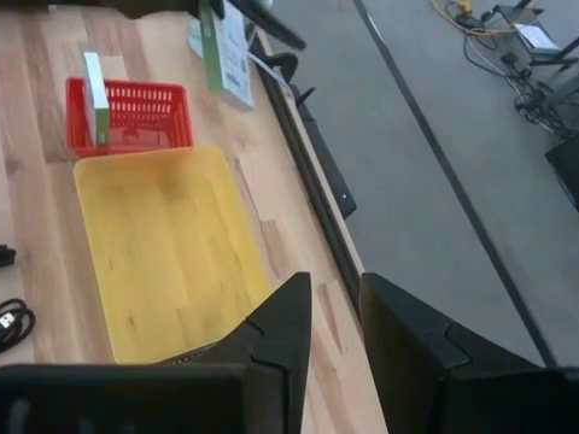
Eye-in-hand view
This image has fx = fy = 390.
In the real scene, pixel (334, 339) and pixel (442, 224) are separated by 1.53 m, point to point.
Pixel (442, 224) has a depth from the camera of 1.91 m.
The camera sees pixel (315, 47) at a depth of 2.16 m.
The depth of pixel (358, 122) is 2.02 m.
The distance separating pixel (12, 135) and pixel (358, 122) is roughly 1.71 m.
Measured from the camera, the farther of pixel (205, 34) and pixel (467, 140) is pixel (467, 140).
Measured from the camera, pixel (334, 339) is 0.56 m away.
